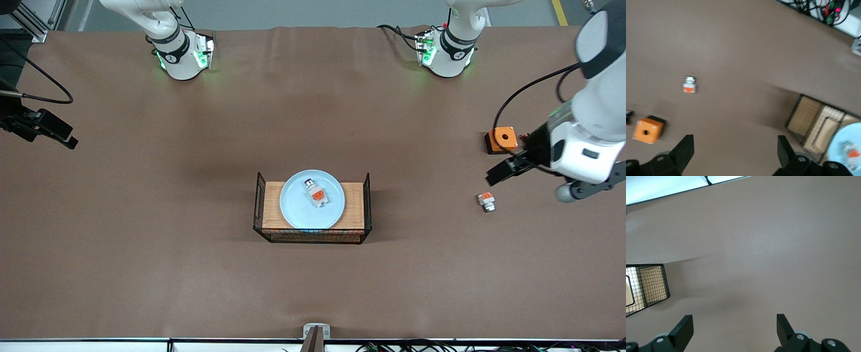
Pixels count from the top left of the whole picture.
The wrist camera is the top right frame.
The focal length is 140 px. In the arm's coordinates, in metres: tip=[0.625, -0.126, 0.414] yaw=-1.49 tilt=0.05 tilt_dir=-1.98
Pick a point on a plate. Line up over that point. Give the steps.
Plate: at (842, 144)
Spot straight below the gripper: (737, 93)
Gap right in the picture ≈ 0.329 m
Gap up in the picture ≈ -0.151 m
Picture right, in the arm's axes = (cos(yaw), sin(yaw)) = (cos(-1.49), sin(-1.49)) = (0.081, -0.997)
Picture up, in the arm's axes = (-sin(yaw), cos(yaw)) = (0.997, 0.081)
Move = gap right × picture right + gap up × picture up = 0.329 × (0.081, -0.997) + (-0.151) × (0.997, 0.081) = (-0.124, -0.340) m
Goal = tip + move = (0.625, -0.126) + (-0.124, -0.340) = (0.501, -0.466) m
Distance to move = √((-0.124)² + (-0.340)²) = 0.362 m
Lined up before the move (within 0.02 m)? 0.362 ≥ 0.02, so no
